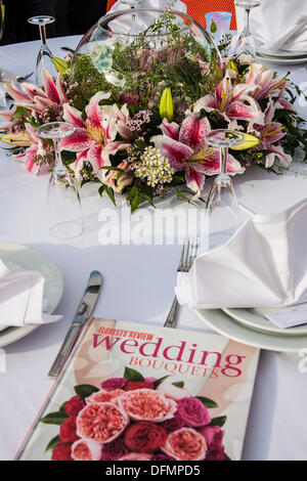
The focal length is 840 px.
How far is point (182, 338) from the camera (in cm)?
108.6
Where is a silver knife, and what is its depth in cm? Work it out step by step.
Location: (78, 321)
Edges: (52, 377), (99, 272)
Size in the image = √((99 − 52)² + (377 − 272)²) = 115 px
True size ≈ 15.4 cm
Distance = focal length × true size / size in the image = 840 × 15.4 / 115 = 112.5 cm
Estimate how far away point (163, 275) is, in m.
1.213
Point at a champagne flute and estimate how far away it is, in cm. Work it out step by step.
Location: (61, 187)
Edges: (54, 122), (68, 237)
Size in the image = √((68 − 54)² + (237 − 122)²) = 116 px
True size ≈ 18.3 cm
Distance = focal length × true size / size in the image = 840 × 18.3 / 116 = 132.5 cm
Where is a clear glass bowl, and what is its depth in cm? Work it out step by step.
Location: (145, 58)
Edges: (73, 61), (219, 55)
Size in the image = √((219 − 73)² + (61 − 55)²) = 146 px
True size ≈ 24.5 cm
Distance = focal length × true size / size in the image = 840 × 24.5 / 146 = 141.0 cm
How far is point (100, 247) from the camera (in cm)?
127.9
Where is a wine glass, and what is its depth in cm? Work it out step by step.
Location: (222, 188)
Edges: (219, 243), (224, 129)
Size in the image = √((224 − 219)² + (243 − 129)²) = 114 px
True size ≈ 17.5 cm
Distance = focal length × true size / size in the image = 840 × 17.5 / 114 = 128.9 cm
